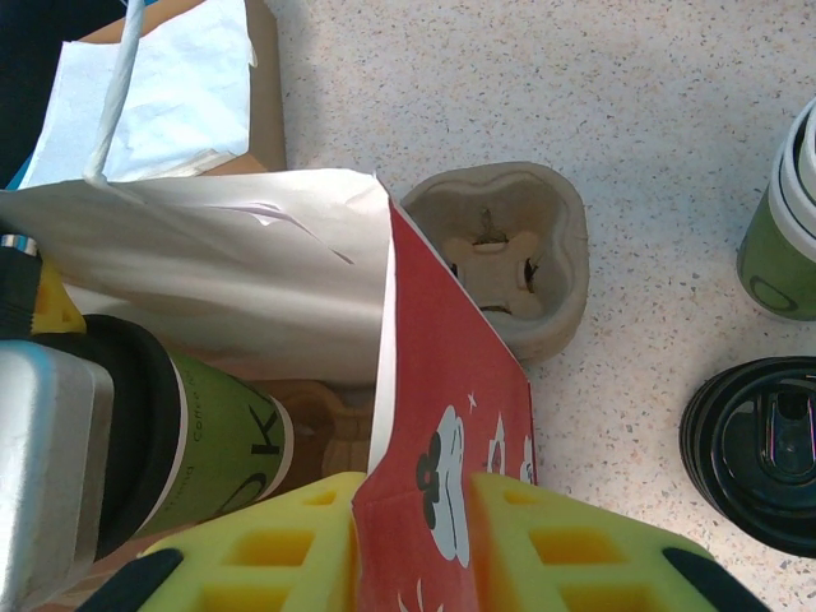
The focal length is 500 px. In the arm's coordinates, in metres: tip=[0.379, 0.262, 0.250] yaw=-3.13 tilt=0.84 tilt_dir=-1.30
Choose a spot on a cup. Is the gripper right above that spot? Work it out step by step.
Cup: at (780, 223)
Spot straight below the gripper: (417, 496)
Gap right in the image ≈ 0.128 m
Gap up in the image ≈ 0.109 m
Image right, in the arm's axes = (cos(yaw), sin(yaw)) = (cos(-3.13), sin(-3.13)) = (-1.000, -0.012)
Image up, in the arm's axes = (-sin(yaw), cos(yaw)) = (0.012, -1.000)
Move = gap right × image right + gap up × image up = 0.128 × (-1.000, -0.012) + 0.109 × (0.012, -1.000) = (-0.127, -0.111) m
Goal = tip + move = (0.379, 0.262) + (-0.127, -0.111) = (0.252, 0.151) m
Distance to move = √((-0.127)² + (-0.111)²) = 0.169 m
Lined up (within 0.02 m)? 0.169 ≥ 0.02, so no
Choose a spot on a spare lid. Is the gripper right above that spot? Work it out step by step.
Spare lid: at (759, 453)
Spot straight below the gripper: (417, 496)
Gap right in the image ≈ 0.118 m
Gap up in the image ≈ 0.016 m
Image right, in the arm's axes = (cos(yaw), sin(yaw)) = (cos(-3.13), sin(-3.13)) = (-1.000, -0.012)
Image up, in the arm's axes = (-sin(yaw), cos(yaw)) = (0.012, -1.000)
Move = gap right × image right + gap up × image up = 0.118 × (-1.000, -0.012) + 0.016 × (0.012, -1.000) = (-0.118, -0.017) m
Goal = tip + move = (0.379, 0.262) + (-0.118, -0.017) = (0.261, 0.245) m
Distance to move = √((-0.118)² + (-0.017)²) = 0.119 m
Lined up (within 0.02 m)? 0.119 ≥ 0.02, so no
